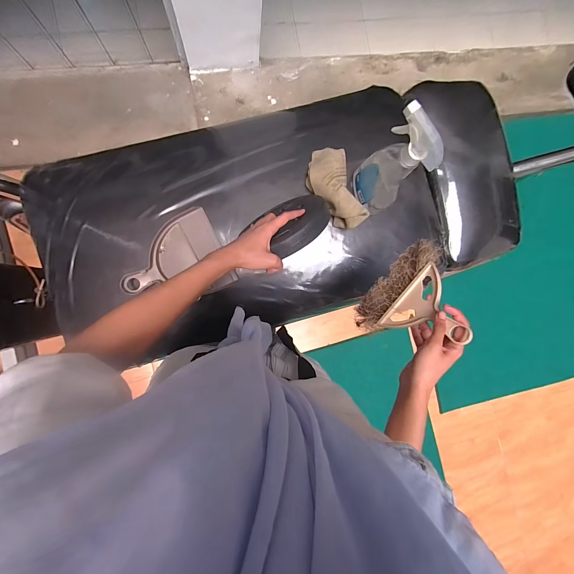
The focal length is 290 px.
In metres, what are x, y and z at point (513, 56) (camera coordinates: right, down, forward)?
(1.038, -1.055, 1.303)

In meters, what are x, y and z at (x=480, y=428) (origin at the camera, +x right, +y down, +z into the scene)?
(0.968, 0.704, 1.423)

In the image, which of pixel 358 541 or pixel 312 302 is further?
pixel 312 302

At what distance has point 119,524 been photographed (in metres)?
0.12

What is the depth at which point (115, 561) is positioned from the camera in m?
0.10

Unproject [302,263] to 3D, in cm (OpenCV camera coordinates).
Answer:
(4.6, -6.9, 82.2)

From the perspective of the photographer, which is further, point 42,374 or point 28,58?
point 28,58

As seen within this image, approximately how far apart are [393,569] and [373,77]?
1567 mm

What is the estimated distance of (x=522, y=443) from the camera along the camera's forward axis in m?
1.46

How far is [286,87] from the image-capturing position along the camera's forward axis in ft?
3.92

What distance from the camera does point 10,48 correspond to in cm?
105.1

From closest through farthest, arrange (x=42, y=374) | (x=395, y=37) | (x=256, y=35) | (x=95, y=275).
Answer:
(x=42, y=374) < (x=95, y=275) < (x=256, y=35) < (x=395, y=37)

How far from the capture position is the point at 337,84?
1.22 meters

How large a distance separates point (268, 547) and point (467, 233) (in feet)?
2.59

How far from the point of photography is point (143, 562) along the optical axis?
0.10 meters

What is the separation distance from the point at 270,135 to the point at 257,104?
0.75m

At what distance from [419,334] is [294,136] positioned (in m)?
0.45

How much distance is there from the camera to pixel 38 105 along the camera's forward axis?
1075mm

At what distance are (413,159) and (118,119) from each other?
1.23 m

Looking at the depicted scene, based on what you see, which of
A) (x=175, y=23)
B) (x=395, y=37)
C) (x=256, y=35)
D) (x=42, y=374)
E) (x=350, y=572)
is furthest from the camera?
(x=395, y=37)

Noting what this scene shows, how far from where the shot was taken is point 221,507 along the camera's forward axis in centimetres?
12.2

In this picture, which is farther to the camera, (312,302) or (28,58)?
(28,58)

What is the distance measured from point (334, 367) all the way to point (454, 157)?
90.4 centimetres
